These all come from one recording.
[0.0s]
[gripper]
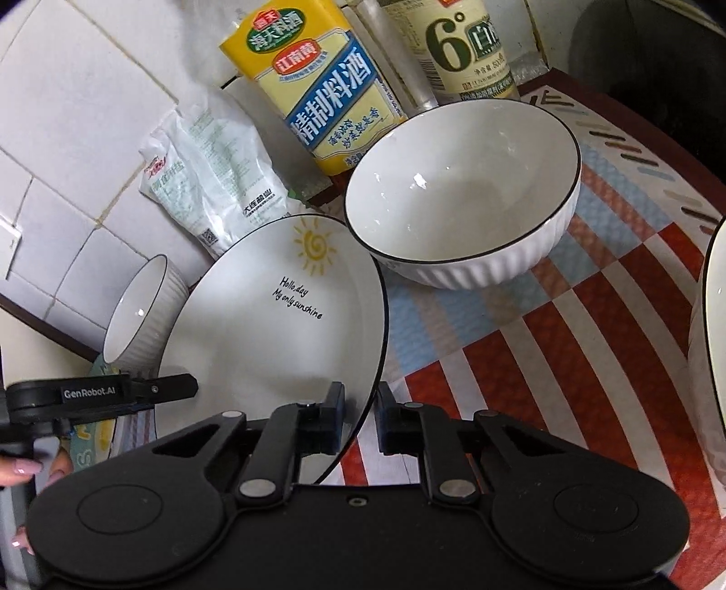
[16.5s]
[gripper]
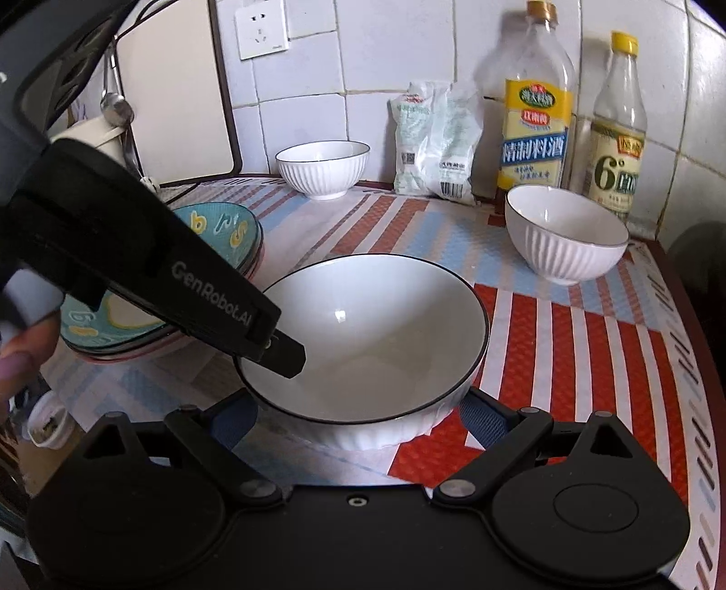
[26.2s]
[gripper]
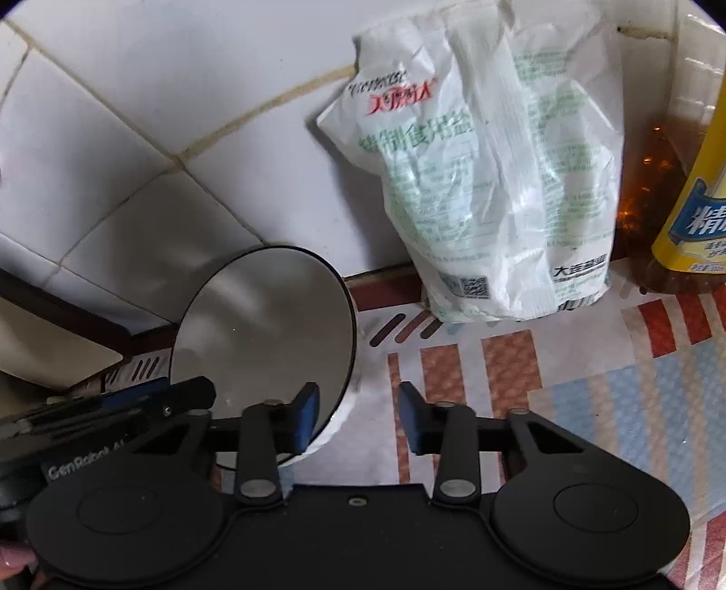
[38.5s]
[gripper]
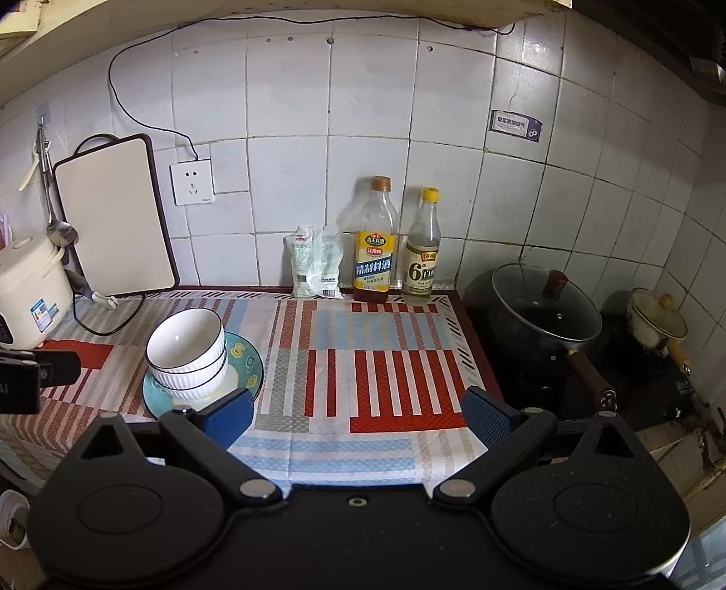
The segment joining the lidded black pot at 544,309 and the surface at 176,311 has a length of 75 centimeters.
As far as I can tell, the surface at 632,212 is 64 centimeters from the camera.
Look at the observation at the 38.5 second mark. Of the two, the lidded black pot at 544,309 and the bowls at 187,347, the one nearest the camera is the bowls.
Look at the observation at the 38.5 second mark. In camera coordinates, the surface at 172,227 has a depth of 64 centimeters.
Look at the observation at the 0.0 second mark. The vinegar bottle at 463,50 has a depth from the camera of 16 centimeters.
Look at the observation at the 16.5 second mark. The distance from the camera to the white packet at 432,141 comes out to 35 centimeters.
